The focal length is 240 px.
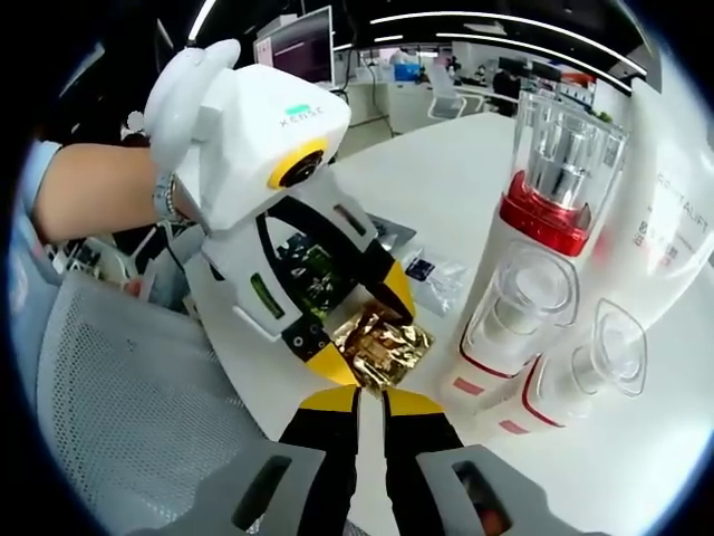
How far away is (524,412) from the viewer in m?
0.069

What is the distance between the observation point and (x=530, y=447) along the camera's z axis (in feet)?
0.345

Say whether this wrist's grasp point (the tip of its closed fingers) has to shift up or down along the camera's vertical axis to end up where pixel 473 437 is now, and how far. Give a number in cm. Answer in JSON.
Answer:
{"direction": "down", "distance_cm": 5.0}

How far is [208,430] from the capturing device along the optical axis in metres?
0.116

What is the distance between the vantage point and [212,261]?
0.099 m

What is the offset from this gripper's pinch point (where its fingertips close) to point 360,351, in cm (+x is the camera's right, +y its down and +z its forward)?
(-2.0, -0.2, 4.3)

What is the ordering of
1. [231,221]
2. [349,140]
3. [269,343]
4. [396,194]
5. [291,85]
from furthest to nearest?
1. [349,140]
2. [396,194]
3. [269,343]
4. [231,221]
5. [291,85]

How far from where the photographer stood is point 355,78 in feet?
7.343

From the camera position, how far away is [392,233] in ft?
0.817

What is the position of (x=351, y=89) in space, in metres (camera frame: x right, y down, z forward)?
(-0.267, -2.493, 2.355)

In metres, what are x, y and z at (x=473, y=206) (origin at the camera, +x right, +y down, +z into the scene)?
(0.131, -0.095, 0.275)

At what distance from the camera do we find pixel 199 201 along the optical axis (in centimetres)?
6.9

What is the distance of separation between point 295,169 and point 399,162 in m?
0.349

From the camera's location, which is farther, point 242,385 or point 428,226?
point 428,226

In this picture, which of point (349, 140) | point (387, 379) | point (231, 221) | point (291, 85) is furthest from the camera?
point (349, 140)

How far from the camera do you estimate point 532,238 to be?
2.63 inches

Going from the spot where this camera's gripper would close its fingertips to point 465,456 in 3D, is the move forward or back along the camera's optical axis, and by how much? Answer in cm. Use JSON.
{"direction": "back", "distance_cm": 7.9}

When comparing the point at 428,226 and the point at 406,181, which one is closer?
the point at 428,226

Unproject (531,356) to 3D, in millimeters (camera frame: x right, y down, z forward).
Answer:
(56, 27, 66)

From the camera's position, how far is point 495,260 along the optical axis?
0.286ft

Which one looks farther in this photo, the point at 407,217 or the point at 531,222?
the point at 407,217

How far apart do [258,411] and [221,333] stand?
91 mm

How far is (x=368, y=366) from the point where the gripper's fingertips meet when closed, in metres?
0.038

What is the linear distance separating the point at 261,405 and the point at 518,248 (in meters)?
0.192

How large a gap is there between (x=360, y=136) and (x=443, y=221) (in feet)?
9.452

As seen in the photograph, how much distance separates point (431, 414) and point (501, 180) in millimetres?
375

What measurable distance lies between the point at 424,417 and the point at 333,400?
37mm
